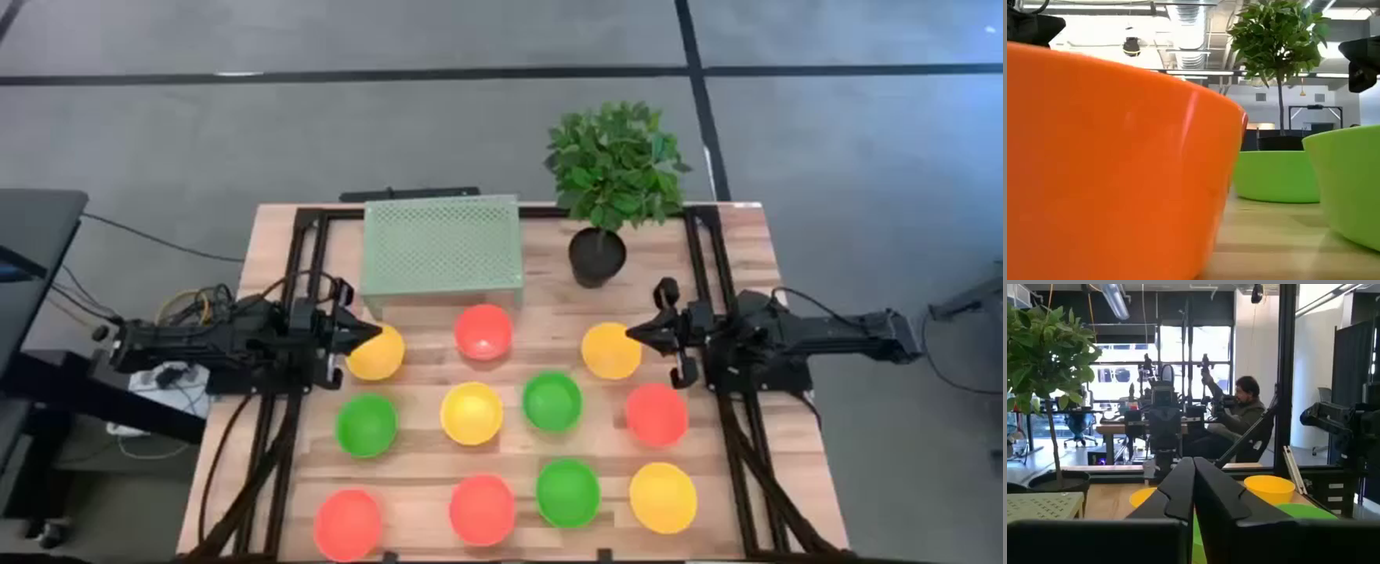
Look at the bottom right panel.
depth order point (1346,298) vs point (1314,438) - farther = Point (1314,438)
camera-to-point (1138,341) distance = 4.30 metres
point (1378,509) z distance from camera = 2.63 metres
